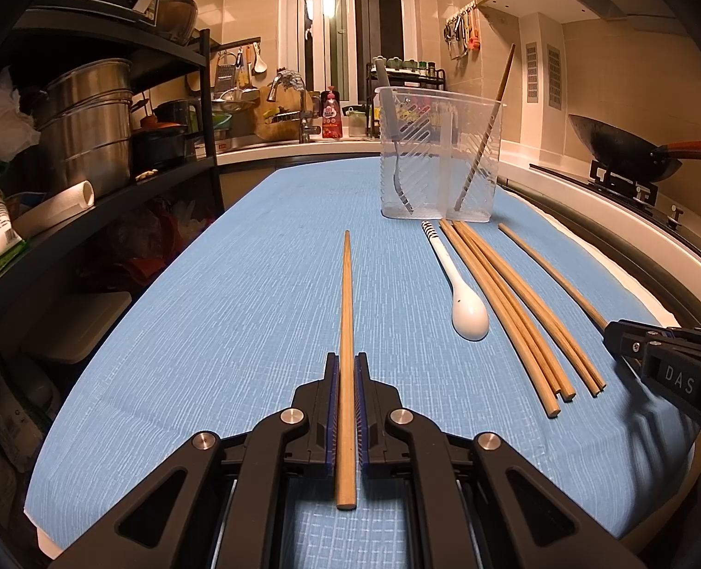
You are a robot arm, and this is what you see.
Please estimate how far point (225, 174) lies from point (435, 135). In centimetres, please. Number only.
85.6
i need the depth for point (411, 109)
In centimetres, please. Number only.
25.8
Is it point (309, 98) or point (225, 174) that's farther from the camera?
point (309, 98)
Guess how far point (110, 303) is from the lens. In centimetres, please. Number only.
45.5
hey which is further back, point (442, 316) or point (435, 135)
point (435, 135)
